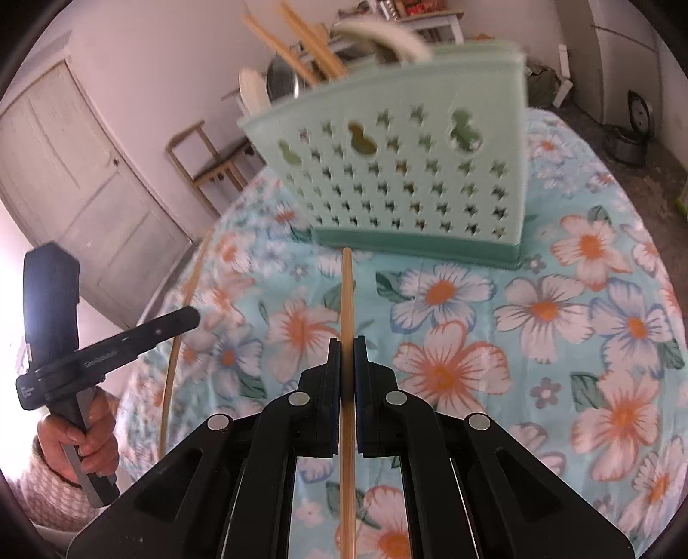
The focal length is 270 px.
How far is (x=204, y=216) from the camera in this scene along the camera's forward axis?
1.54 metres

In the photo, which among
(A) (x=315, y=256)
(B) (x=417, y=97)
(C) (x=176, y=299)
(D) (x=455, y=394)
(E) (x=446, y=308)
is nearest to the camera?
(B) (x=417, y=97)

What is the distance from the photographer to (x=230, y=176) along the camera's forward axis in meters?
1.60

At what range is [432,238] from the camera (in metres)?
0.18

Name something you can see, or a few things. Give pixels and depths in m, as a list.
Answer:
- mint green utensil holder (412, 171): 0.141 m
- floral tablecloth (559, 323): 0.129 m

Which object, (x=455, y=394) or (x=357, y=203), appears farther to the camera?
(x=357, y=203)

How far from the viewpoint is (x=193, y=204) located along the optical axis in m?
1.46

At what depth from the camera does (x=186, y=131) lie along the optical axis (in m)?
1.23

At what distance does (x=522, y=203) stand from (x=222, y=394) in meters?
0.26

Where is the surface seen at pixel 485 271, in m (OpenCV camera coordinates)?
(0.097, -0.008, 0.175)

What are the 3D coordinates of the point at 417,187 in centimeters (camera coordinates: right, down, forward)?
(4.0, -5.8, 15.1)

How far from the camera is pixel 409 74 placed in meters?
0.09

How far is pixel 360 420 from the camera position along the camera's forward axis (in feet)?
0.23

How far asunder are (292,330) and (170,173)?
1.69 meters

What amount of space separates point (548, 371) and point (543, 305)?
45 millimetres

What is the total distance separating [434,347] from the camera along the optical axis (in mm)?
159

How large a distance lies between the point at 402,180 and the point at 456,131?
5.0 centimetres

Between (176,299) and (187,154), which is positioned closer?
(176,299)
